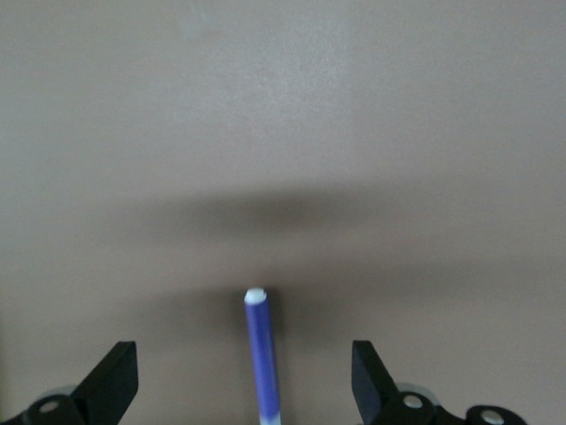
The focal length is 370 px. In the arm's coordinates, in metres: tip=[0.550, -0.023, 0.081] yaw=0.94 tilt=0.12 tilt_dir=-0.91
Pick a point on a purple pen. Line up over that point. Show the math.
Purple pen: pixel (260, 359)
Going straight down, the gripper lands at: (257, 276)
Gap right in the picture ≈ 0.002 m
Gap up in the picture ≈ -0.057 m
Picture right, in the arm's axes = (cos(yaw), sin(yaw)) = (cos(0.94), sin(0.94)) = (0.590, 0.808)
Picture up, in the arm's axes = (-sin(yaw), cos(yaw)) = (-0.808, 0.590)
Move = gap right × picture right + gap up × picture up = 0.002 × (0.590, 0.808) + (-0.057) × (-0.808, 0.590) = (0.047, -0.032) m
Target = tip + move = (0.550, -0.023) + (0.047, -0.032) = (0.597, -0.055) m
Distance to move = √(0.047² + (-0.032)²) = 0.057 m
Lined up before the move (within 0.02 m)? 0.057 ≥ 0.02, so no
